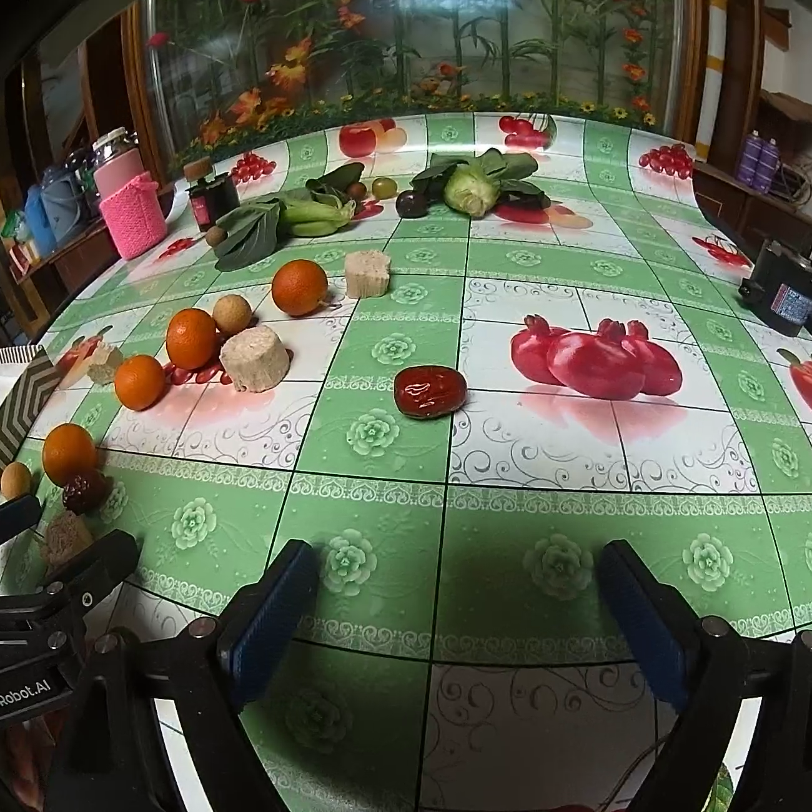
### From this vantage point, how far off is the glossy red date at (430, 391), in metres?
0.141 m

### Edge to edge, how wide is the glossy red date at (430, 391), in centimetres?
2.8 cm

